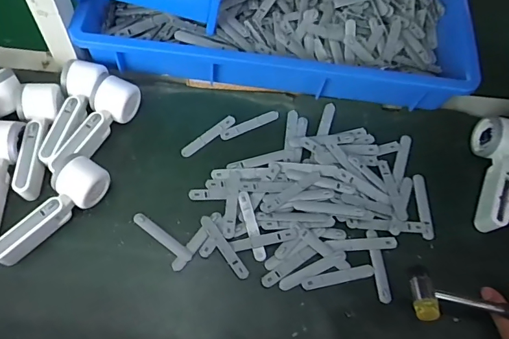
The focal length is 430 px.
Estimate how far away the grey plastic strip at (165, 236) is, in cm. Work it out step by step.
Opposite edges: (135, 215), (190, 259)
Actual size ~ 9.5 cm
Size in the image = sqrt((190 - 135)**2 + (259 - 215)**2) = 70 px
Distance from the camera = focal length * actual size / size in the image = 430 * 9.5 / 70 = 58.4 cm
